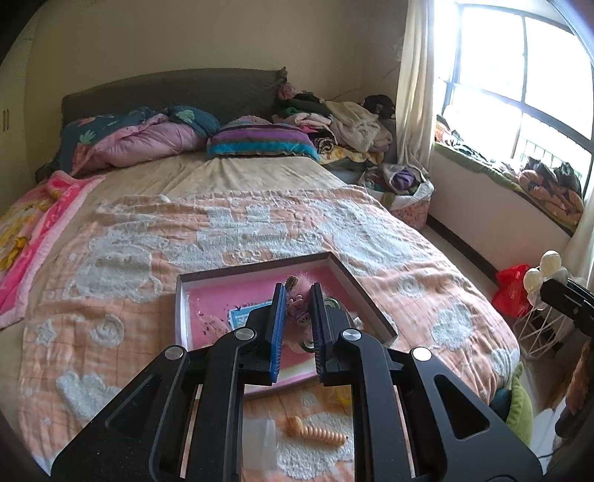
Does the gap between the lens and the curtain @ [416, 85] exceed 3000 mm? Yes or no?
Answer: No.
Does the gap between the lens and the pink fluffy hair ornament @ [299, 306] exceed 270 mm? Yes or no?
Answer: No.
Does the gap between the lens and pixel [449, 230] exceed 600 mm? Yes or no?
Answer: Yes.
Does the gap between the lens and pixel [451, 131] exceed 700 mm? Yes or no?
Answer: Yes.
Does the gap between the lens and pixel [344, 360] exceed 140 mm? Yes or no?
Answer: No.
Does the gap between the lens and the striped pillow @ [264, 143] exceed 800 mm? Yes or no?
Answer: Yes.
